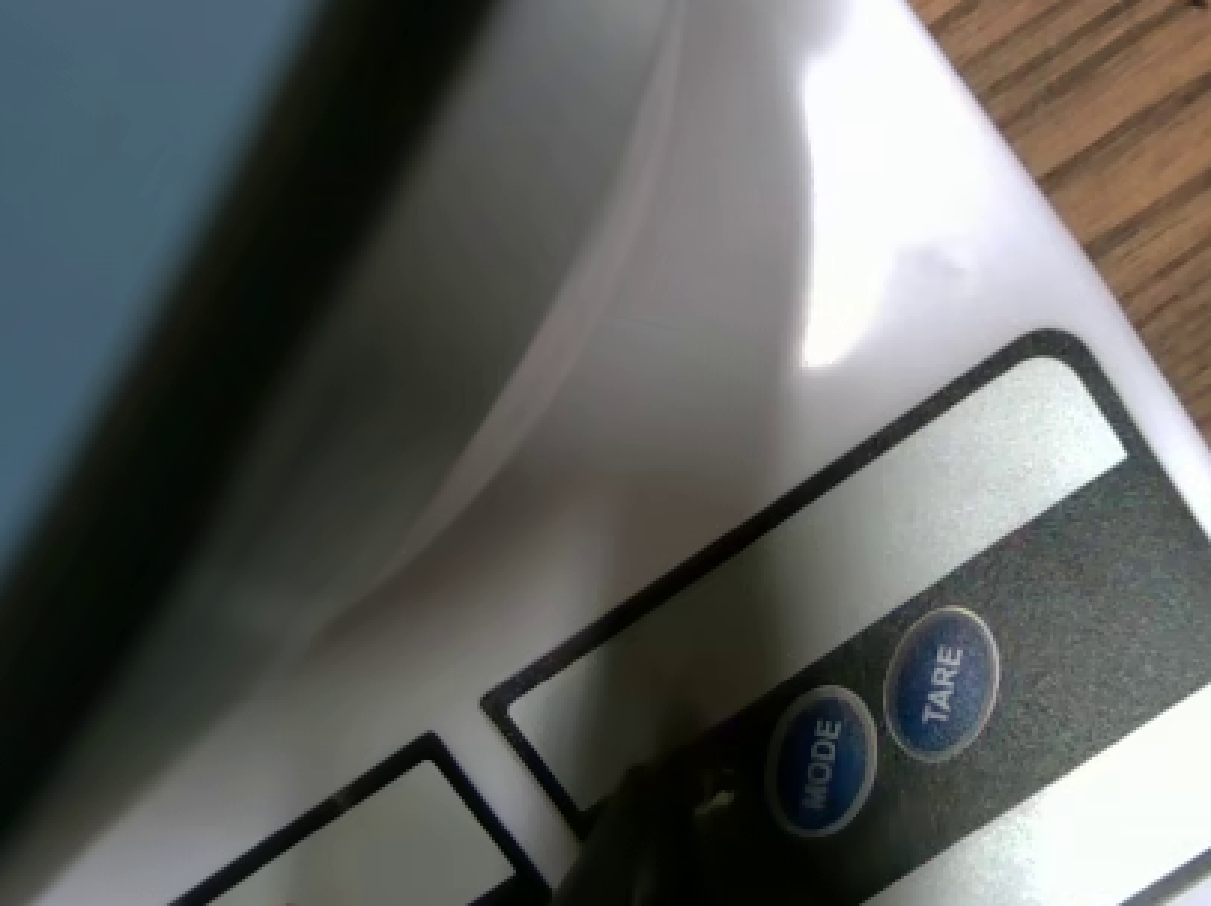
Counting pixel columns from the left edge, does the TARE button at 938,683 come after the middle column?
Answer: Yes.
Suppose a robot must pull the TARE button at 938,683, not push it, so it ends up further off-centre in the image. Which side of the TARE button at 938,683 should the gripper hold, left or right?
Answer: Right.
